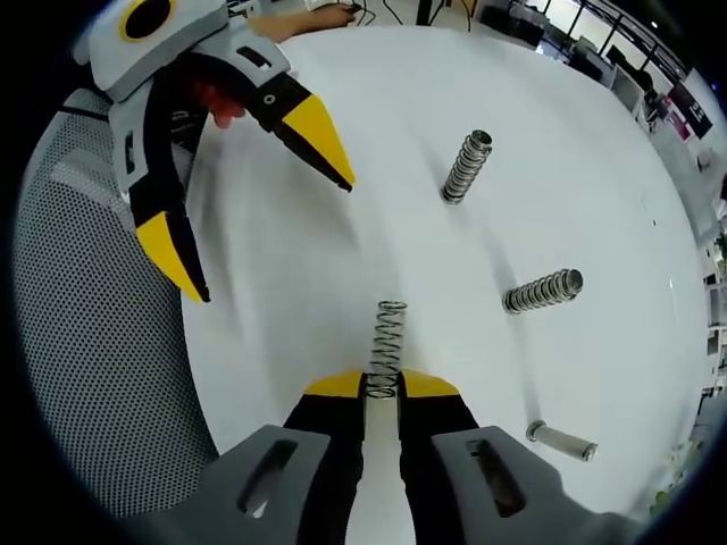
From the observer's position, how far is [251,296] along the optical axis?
133mm

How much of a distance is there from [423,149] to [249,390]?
206mm

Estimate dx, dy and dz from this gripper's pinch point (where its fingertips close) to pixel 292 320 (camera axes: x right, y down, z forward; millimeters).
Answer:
(-49, -33, 5)

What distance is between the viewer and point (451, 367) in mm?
124

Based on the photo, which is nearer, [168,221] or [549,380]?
[168,221]

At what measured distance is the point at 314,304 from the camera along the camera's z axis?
0.133 metres

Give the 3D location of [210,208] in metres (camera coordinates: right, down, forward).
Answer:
(-0.124, -0.047, 0.151)

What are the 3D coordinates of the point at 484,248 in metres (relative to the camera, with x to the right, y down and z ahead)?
(0.073, -0.014, 0.145)

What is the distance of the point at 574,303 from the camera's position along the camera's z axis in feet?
0.442

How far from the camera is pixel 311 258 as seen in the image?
14.1 cm

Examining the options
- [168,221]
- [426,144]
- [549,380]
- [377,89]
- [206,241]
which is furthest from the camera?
[377,89]

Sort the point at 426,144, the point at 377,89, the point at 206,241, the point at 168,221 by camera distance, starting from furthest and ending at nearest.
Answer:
the point at 377,89 → the point at 426,144 → the point at 206,241 → the point at 168,221

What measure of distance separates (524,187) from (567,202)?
0.055 metres

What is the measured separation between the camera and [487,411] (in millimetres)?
115

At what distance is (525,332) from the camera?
0.425 feet

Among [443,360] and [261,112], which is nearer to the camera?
[261,112]

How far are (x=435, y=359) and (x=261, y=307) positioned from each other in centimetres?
10.5

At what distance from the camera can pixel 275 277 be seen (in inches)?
5.40

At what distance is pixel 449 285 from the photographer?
138 millimetres

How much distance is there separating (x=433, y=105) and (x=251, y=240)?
20.0 centimetres

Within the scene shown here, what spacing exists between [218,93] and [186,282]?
0.114 m

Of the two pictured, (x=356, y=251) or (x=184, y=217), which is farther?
(x=356, y=251)

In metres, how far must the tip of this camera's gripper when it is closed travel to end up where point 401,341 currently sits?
0.026

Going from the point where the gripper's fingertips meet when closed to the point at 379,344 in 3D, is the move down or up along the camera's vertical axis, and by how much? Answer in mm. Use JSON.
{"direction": "up", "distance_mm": 21}

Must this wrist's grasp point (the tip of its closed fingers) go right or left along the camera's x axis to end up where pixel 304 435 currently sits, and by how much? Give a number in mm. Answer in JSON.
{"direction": "left", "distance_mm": 23}

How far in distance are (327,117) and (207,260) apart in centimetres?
12.2

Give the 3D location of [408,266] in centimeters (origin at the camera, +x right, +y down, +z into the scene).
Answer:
(2.1, -0.2, 14.0)
